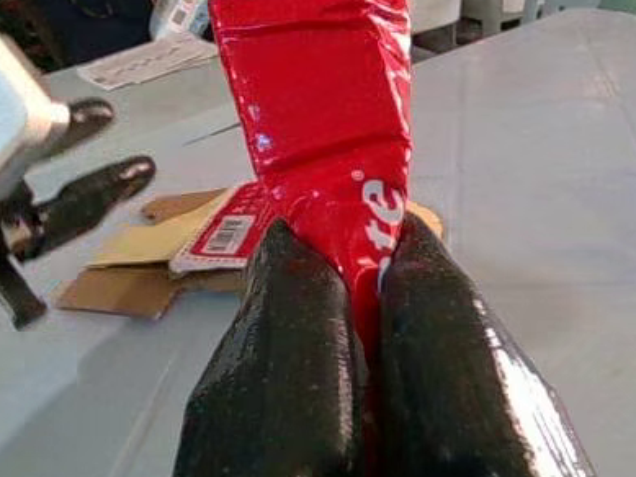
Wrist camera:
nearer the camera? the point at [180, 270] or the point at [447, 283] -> the point at [447, 283]
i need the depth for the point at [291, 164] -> About 0.090 metres.
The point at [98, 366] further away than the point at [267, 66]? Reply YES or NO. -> YES
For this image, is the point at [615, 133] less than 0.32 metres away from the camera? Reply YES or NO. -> NO
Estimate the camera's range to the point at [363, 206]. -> Depth: 0.085 metres.
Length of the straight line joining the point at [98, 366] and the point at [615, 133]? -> It comes to 0.346 metres.
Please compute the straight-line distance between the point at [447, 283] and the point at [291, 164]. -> 0.029 metres
